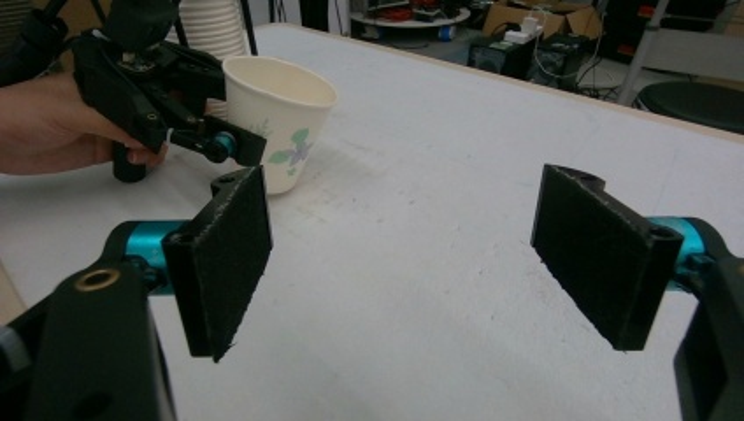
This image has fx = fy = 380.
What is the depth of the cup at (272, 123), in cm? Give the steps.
Real size ≈ 6.2 cm
Edges: (227, 102), (312, 143)
Size in pixels = √((312 − 227)² + (143 − 102)²) = 94 px
Distance = focal length × real size ÷ size in pixels = 380 × 6.2 ÷ 94 = 25.1 cm
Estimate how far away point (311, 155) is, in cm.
34.9
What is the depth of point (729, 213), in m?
0.282
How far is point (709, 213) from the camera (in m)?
0.282
